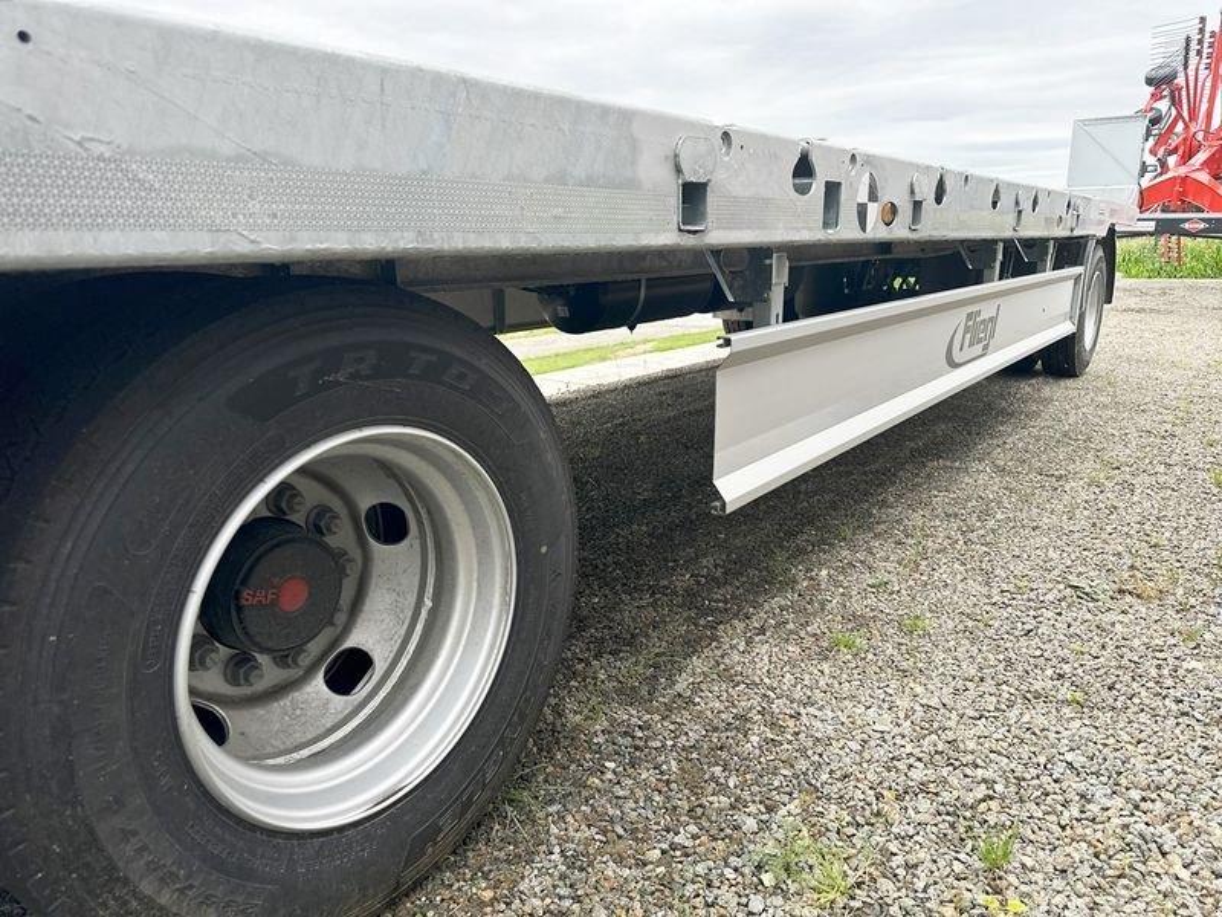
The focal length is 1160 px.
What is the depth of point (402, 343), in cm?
123.2
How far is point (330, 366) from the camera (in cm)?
118.5
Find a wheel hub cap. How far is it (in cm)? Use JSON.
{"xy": [272, 589], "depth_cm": 125.9}
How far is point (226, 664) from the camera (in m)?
1.31
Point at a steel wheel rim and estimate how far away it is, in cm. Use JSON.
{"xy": [382, 604], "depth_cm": 139.2}
